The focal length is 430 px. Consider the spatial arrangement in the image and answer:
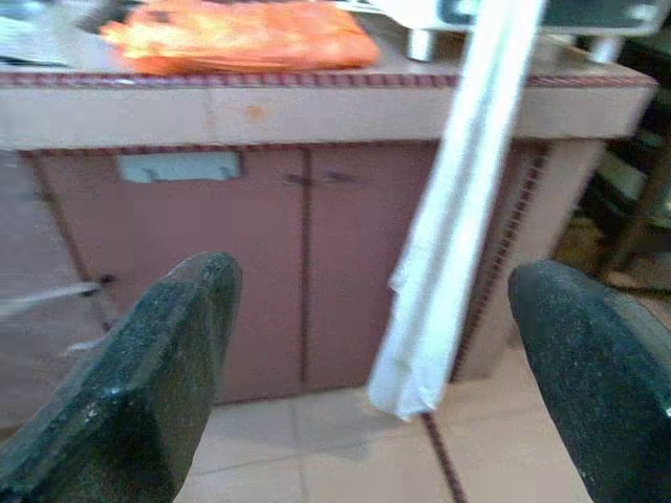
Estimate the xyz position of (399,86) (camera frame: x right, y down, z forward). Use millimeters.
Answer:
(77, -185, 487)

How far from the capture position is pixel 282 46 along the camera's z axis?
454mm

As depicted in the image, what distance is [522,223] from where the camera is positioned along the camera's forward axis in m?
0.709

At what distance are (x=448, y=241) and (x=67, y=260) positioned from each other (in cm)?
50.7

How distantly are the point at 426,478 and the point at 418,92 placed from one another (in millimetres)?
763

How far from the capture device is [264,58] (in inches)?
17.79

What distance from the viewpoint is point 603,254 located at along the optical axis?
34.40 inches

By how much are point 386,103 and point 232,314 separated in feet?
1.468

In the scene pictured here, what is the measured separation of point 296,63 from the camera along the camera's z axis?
1.516 feet

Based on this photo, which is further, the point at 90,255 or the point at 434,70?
the point at 90,255

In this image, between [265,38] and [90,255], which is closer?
[265,38]

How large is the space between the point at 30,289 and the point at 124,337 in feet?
2.060

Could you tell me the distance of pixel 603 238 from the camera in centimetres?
86.8

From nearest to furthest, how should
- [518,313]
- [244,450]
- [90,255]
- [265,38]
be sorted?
[518,313]
[265,38]
[90,255]
[244,450]

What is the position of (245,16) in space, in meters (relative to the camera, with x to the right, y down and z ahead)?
(-0.100, -0.260, 0.475)

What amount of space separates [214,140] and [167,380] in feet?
1.500

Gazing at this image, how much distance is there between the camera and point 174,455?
6.8cm

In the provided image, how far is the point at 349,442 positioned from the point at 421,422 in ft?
0.561

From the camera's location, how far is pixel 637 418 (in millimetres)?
61

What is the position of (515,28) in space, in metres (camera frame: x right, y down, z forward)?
(0.181, -0.217, 0.418)

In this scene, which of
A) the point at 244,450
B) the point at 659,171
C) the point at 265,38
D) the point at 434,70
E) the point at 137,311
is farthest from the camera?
the point at 244,450

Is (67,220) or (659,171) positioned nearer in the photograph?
(67,220)

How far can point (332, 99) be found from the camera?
1.570 ft
